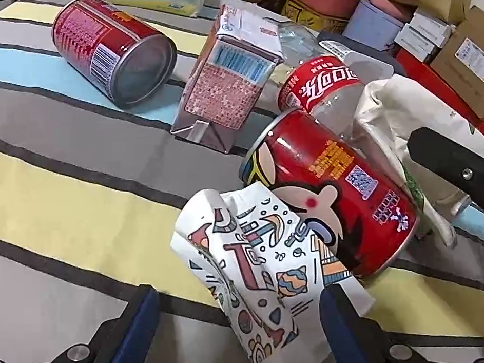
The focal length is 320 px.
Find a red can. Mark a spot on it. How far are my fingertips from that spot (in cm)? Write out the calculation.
Where the fingertips would meet: at (241, 289), depth ≈ 13.1 cm
Red can: at (347, 201), depth ≈ 13.1 cm
Ahead = object depth - fingertip depth = 13.1 - 13.1 = 0.0 cm
Right of the fingertips ≈ 4.5 cm
Down from the fingertips ≈ -3.8 cm
Straight-line distance = √(ahead² + right² + down²) = √(0.0² + 4.5² + (-3.8)²) = 5.9 cm
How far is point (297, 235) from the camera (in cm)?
13.6
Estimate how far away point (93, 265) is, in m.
0.118
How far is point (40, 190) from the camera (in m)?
0.126
